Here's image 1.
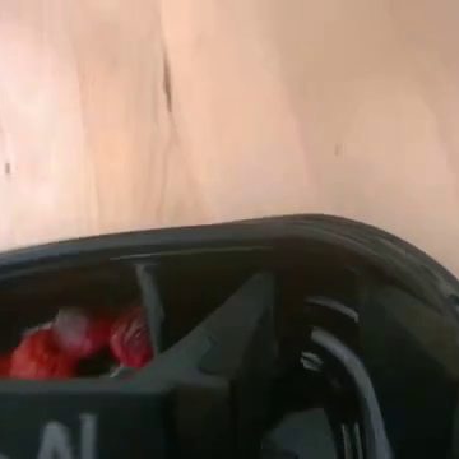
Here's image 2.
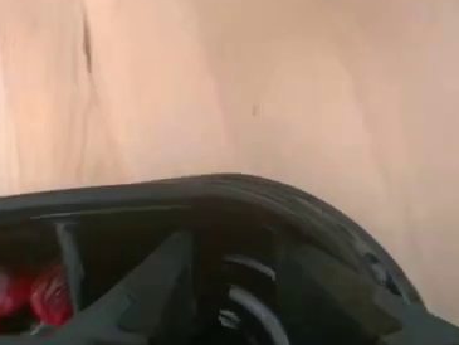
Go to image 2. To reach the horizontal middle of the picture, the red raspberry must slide right.
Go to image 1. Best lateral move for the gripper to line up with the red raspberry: left.
